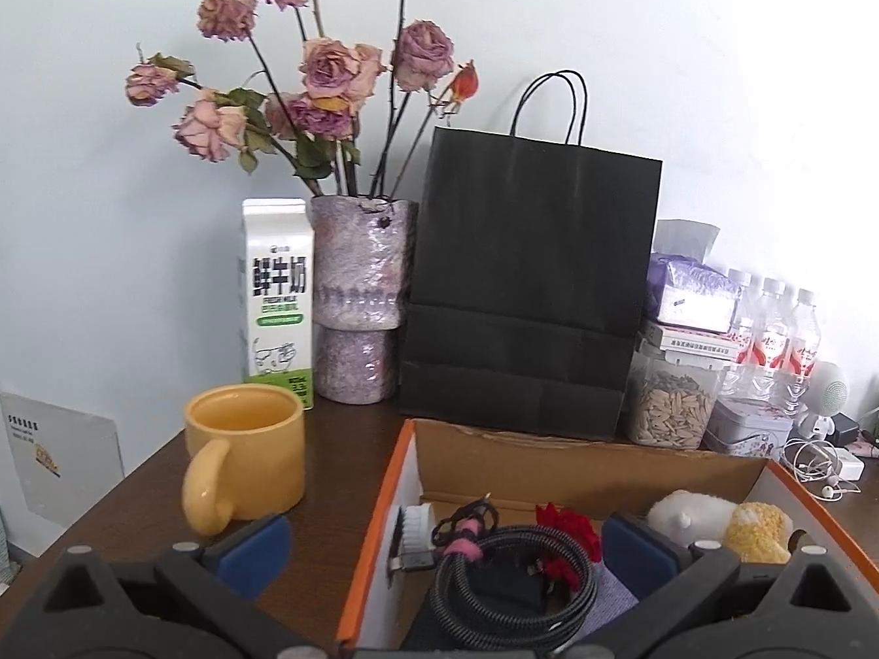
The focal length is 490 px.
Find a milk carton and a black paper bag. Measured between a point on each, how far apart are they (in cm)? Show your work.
Milk carton: pixel (277, 283), depth ~ 47.0 cm
Black paper bag: pixel (528, 283), depth ~ 50.6 cm
Gap across the image ~ 26.0 cm
Depth gap = 50.6 - 47.0 = 3.6 cm
Straight-line distance = sqrt(gap across the image**2 + depth gap**2) = sqrt(26.0**2 + 3.6**2) = 26.2 cm
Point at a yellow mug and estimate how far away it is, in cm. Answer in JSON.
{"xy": [244, 433], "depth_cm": 31.2}
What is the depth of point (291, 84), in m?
0.537
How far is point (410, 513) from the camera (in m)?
0.313
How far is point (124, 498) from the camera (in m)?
0.333
